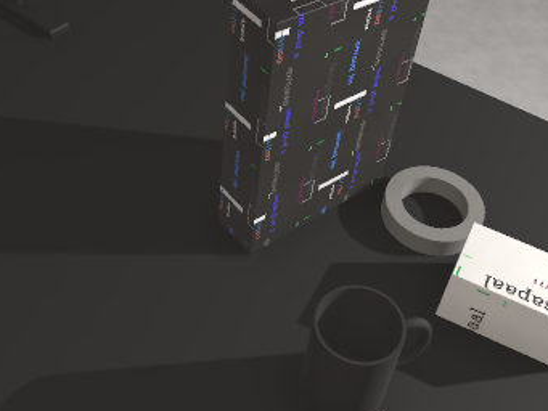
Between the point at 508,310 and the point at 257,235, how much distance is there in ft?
0.837

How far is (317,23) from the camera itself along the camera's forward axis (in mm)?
621

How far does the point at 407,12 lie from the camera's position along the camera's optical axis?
69.4cm

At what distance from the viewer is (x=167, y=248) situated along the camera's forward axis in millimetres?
798

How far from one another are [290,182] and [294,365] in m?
0.173

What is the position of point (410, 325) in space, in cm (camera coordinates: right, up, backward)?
(11.6, -10.1, -65.3)

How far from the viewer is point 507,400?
2.338ft

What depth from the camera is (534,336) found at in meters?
0.724

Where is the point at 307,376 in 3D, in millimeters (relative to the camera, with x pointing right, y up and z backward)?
(29, -145, -668)

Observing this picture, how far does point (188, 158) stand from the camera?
887mm

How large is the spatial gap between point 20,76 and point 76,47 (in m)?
0.086

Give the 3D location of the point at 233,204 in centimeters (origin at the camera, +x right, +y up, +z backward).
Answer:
(-4.0, 0.1, -78.2)

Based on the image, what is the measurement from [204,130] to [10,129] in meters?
0.216

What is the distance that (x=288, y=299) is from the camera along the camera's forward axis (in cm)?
76.8

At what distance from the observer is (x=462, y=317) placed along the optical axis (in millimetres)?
754

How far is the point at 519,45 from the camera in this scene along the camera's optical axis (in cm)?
256.8
